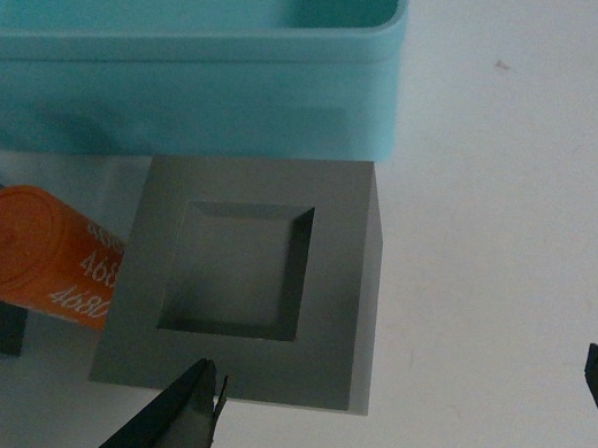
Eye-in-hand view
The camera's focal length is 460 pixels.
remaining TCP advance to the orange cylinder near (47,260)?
Roughly 74 millimetres ahead of the tips.

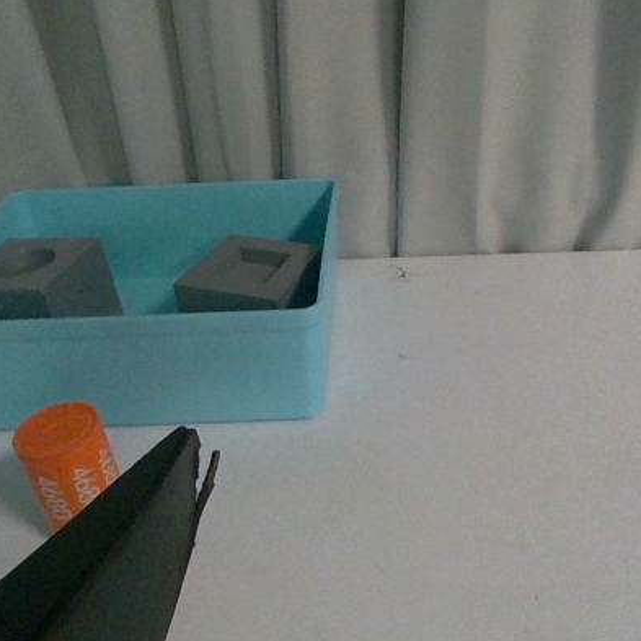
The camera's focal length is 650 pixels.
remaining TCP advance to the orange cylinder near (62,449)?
Roughly 184 millimetres ahead of the tips.

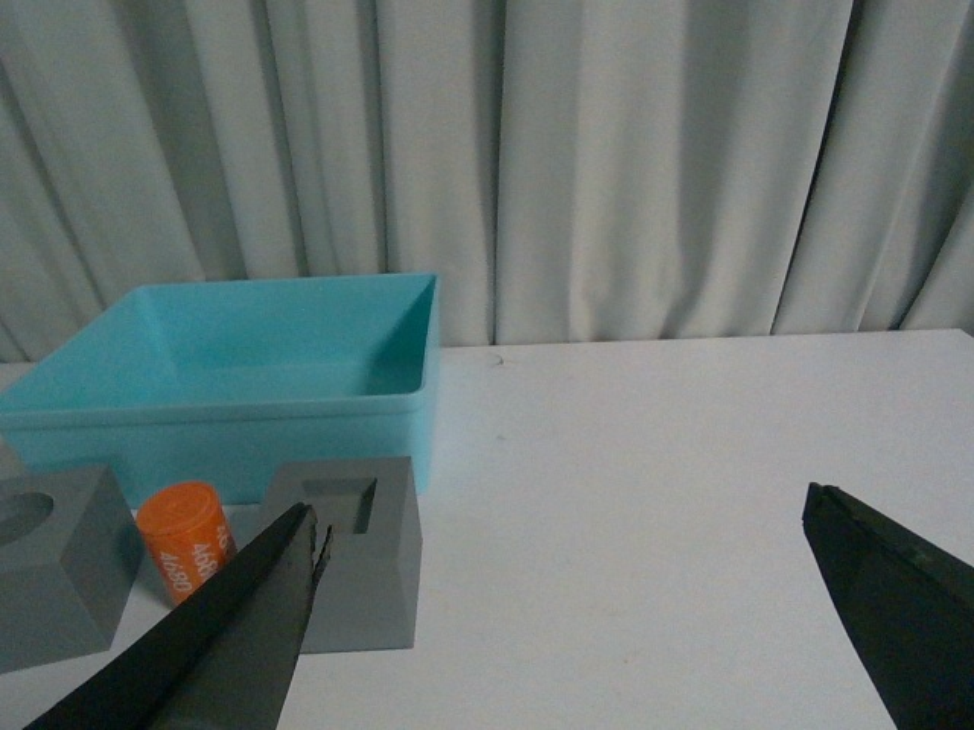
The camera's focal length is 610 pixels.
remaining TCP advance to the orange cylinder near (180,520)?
Roughly 187 millimetres ahead of the tips.

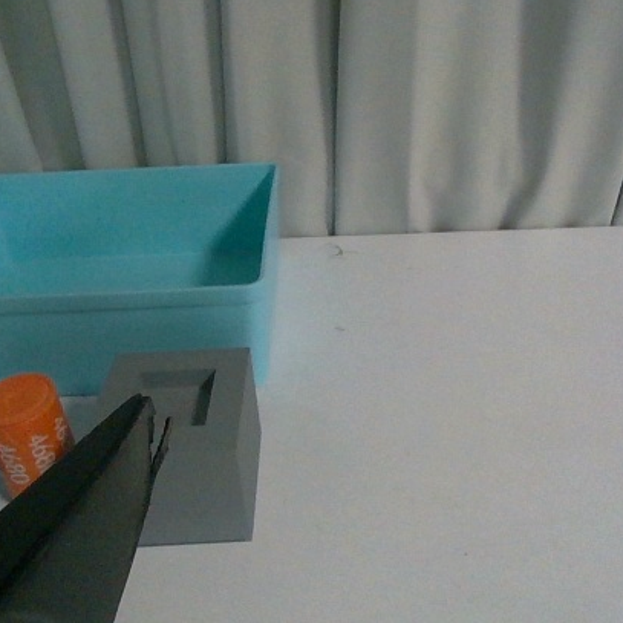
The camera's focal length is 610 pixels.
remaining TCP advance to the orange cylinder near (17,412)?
Roughly 187 millimetres ahead of the tips.

